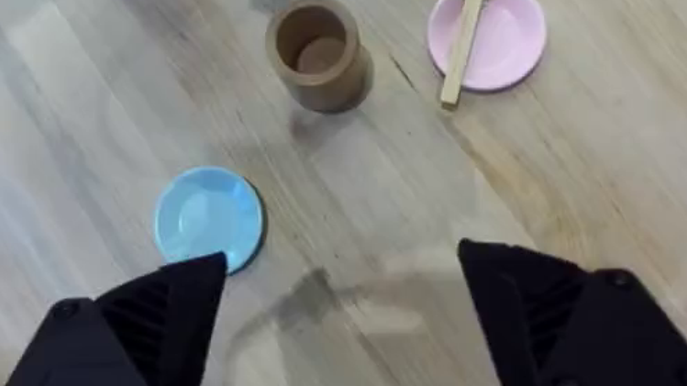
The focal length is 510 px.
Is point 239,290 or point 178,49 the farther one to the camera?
point 178,49

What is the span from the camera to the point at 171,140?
376mm

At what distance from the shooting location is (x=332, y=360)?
1.134 ft

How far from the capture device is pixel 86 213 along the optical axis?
0.377 metres

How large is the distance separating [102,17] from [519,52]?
0.312 m

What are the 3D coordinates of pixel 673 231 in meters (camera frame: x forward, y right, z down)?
(0.332, 0.216, 0.025)

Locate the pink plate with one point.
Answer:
(510, 35)

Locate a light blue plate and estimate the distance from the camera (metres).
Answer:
(210, 218), 0.363 metres

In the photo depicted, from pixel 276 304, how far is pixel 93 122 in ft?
0.644

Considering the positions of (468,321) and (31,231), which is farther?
(31,231)

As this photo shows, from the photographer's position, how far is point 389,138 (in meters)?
0.360

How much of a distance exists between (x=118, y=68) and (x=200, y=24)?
0.234ft

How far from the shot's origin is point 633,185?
0.338 metres

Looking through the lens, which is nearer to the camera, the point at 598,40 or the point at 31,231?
the point at 598,40

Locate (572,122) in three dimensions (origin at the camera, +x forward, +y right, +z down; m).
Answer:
(0.347, 0.155, -0.048)

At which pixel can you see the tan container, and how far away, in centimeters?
[315,52], 36.5 centimeters

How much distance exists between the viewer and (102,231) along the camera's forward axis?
0.374 metres

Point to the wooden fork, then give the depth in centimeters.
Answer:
(465, 28), 34.6 centimeters

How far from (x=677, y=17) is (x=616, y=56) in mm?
48

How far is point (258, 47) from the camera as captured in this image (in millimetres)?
378

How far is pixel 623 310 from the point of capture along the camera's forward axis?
0.125m
